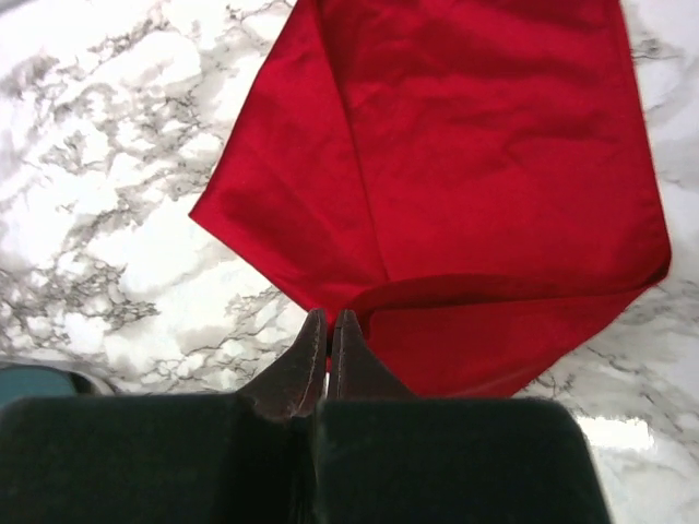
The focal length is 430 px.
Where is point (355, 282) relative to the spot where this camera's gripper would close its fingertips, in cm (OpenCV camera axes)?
(0.8, -0.7, 15.5)

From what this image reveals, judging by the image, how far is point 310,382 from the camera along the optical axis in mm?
86

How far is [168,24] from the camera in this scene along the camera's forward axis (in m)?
0.37

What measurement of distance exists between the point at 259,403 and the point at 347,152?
25.5 centimetres

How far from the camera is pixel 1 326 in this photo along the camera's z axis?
1.518 feet

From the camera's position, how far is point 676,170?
238 millimetres

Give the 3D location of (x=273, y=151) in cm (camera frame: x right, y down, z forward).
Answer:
(-5.9, -8.4, 31.9)

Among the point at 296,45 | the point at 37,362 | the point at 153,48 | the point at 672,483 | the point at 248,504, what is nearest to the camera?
the point at 248,504

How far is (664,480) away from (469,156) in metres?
0.22

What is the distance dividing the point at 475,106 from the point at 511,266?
106 millimetres

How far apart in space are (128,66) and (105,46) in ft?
0.12

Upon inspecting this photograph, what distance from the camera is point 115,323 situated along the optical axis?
399 mm

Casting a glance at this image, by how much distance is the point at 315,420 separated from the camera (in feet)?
0.13

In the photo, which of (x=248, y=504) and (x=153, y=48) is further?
(x=153, y=48)

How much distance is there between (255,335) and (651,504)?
0.28 meters

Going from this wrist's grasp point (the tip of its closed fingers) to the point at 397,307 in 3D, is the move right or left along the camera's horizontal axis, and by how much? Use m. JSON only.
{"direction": "right", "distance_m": 0.035}

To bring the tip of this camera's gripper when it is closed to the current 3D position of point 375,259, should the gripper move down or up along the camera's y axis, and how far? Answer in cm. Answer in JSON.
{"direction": "up", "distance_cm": 2.3}

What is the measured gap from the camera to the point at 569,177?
25.6 cm

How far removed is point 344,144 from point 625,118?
175 millimetres

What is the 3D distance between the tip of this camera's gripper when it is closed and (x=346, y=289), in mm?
157

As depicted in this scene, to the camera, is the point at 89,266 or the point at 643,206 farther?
the point at 89,266

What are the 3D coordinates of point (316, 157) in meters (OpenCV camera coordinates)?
(-0.026, -0.078, 0.313)

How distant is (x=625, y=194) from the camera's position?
24.6 centimetres

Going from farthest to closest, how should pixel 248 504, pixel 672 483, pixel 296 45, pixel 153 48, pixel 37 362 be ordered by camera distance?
pixel 37 362, pixel 153 48, pixel 296 45, pixel 672 483, pixel 248 504

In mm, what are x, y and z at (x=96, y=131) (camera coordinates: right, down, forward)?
(-245, -127, 406)

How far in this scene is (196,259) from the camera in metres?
0.36
